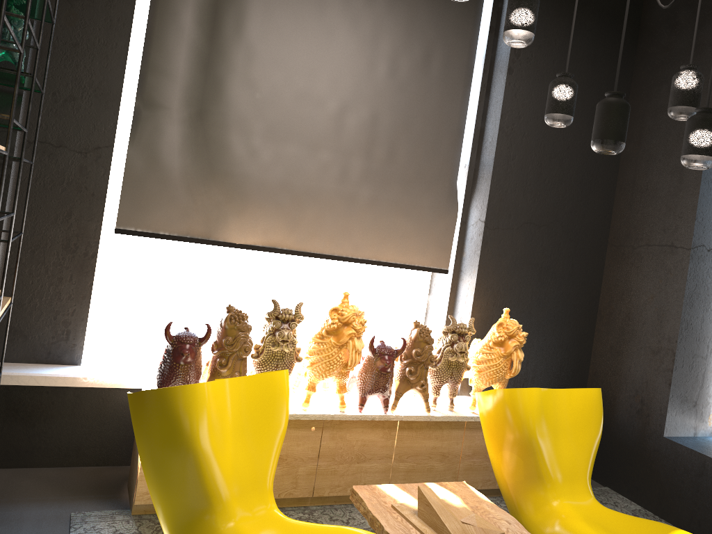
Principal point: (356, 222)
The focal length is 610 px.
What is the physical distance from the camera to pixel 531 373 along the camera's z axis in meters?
4.33

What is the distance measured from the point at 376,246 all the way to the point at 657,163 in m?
2.04

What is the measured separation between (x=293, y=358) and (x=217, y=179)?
1.14 meters

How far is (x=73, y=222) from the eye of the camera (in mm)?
3308

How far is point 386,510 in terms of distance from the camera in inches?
108

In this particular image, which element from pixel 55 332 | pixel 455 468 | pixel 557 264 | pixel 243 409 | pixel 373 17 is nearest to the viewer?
pixel 243 409

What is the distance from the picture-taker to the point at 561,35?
4.27 m

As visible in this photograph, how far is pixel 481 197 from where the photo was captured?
164 inches

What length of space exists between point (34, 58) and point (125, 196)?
828mm

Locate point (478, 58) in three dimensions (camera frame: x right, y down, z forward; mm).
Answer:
(869, -1164, 4354)

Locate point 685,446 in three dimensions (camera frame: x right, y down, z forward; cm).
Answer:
(202, 137, 377)

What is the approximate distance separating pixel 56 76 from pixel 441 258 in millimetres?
2595

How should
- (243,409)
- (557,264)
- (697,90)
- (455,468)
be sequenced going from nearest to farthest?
(243,409) < (697,90) < (455,468) < (557,264)

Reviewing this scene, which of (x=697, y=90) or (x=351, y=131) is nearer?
(x=697, y=90)

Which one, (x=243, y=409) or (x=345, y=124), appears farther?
(x=345, y=124)

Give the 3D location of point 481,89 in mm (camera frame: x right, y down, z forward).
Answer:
(875, -928, 4287)

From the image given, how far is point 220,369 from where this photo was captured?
3.02 meters

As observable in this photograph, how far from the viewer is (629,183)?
4.44m

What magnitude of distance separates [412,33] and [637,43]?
1.78m

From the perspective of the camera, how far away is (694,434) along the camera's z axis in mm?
4027

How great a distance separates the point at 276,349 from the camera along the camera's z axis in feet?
10.2

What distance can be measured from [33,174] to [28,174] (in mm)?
23

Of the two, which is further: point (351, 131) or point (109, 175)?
point (351, 131)
